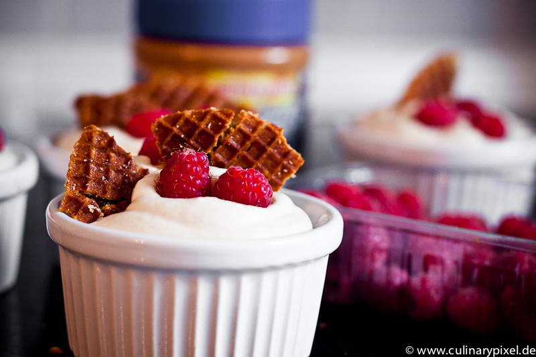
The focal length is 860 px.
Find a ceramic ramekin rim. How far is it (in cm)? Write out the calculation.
Position in the image: (201, 247)
Opposite edges: (52, 239), (340, 241)
Span in pixels = sqrt((340 - 52)**2 + (241 - 239)**2) = 288 px
True span ~ 8.4 cm
Distance = focal length * true span / span in pixels = 860 * 8.4 / 288 = 25.1 cm
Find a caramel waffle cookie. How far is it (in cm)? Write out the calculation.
Position in the image: (149, 100)
Opposite edges: (77, 110), (243, 106)
Span in pixels = sqrt((243 - 77)**2 + (110 - 106)**2) = 166 px
True span ~ 7.7 cm
Distance = focal length * true span / span in pixels = 860 * 7.7 / 166 = 39.9 cm
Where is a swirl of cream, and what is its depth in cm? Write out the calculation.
Position in the image: (206, 216)
Opposite edges: (91, 224), (310, 222)
Span in pixels = sqrt((310 - 91)**2 + (224 - 222)**2) = 219 px
True span ~ 6.7 cm
Distance = focal length * true span / span in pixels = 860 * 6.7 / 219 = 26.3 cm
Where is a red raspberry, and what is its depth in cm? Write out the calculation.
Position in the image: (243, 187)
Opposite edges: (216, 181), (272, 193)
Span in pixels = sqrt((272 - 216)**2 + (193 - 181)**2) = 57 px
True span ~ 1.8 cm
Distance = focal length * true span / span in pixels = 860 * 1.8 / 57 = 27.2 cm
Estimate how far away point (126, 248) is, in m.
0.249
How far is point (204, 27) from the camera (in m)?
0.493
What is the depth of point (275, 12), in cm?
50.0
